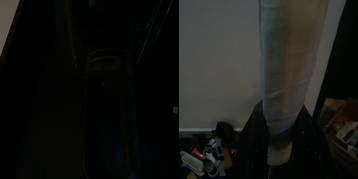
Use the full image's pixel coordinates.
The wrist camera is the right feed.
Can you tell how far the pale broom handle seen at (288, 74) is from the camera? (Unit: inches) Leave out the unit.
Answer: 2.3
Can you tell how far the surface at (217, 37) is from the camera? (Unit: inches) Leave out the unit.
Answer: 15.6
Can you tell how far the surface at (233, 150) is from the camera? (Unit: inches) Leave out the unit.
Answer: 25.7
